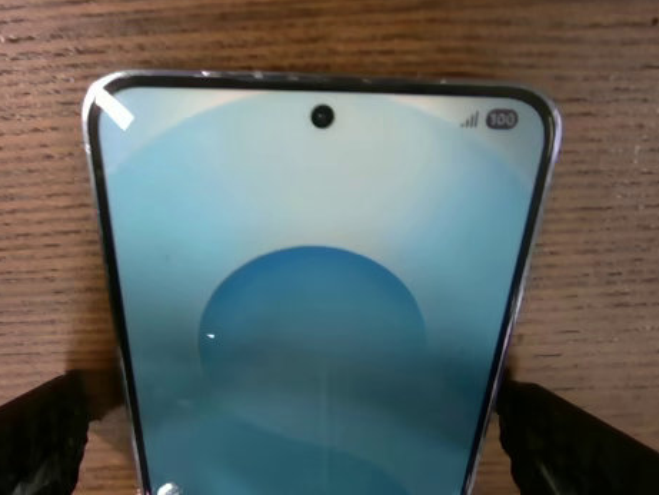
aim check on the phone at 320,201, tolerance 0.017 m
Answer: Nope.
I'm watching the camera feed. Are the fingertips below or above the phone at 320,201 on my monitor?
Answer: Below.
